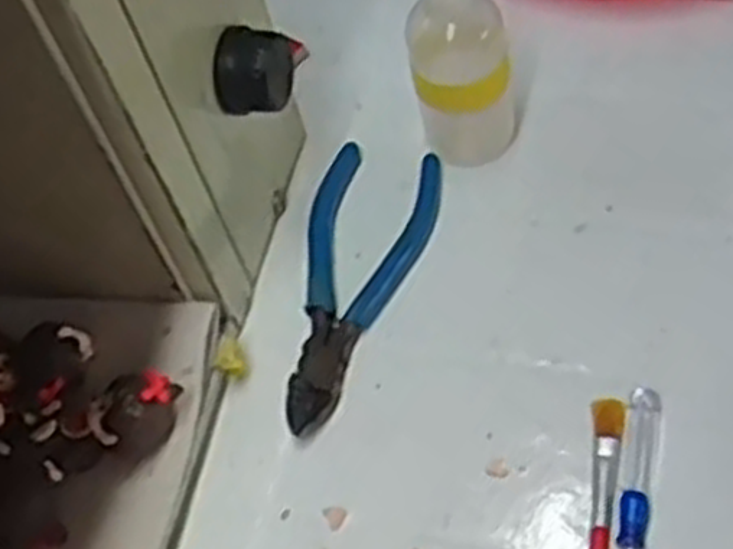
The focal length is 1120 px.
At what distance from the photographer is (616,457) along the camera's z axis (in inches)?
14.51

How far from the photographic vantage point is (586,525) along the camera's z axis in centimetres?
35.9

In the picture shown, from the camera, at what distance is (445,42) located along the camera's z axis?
1.360 feet

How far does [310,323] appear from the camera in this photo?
42.0cm

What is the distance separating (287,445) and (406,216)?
0.103m

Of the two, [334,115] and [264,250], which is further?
[334,115]

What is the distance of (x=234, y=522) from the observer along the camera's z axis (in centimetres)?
38.9

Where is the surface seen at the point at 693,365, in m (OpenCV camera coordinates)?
(0.114, 0.032, 0.383)

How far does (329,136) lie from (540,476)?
183mm

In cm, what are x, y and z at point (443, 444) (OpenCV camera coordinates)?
(2.7, 5.8, 39.1)

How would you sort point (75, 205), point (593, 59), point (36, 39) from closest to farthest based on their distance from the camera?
point (36, 39) < point (75, 205) < point (593, 59)

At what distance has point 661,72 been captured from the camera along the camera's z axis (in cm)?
46.2

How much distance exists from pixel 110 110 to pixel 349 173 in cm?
15.0

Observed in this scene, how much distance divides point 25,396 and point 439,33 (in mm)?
193

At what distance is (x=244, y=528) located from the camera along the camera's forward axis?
1.271ft

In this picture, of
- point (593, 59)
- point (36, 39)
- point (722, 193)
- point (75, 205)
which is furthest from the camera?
point (593, 59)

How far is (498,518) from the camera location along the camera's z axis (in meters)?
0.370

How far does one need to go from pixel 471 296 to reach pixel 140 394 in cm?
12.5

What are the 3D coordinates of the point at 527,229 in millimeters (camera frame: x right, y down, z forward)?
(64, -18, 438)

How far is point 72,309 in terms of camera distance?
1.348 feet

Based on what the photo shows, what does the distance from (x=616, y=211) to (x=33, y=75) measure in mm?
220

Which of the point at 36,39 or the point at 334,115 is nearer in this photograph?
the point at 36,39
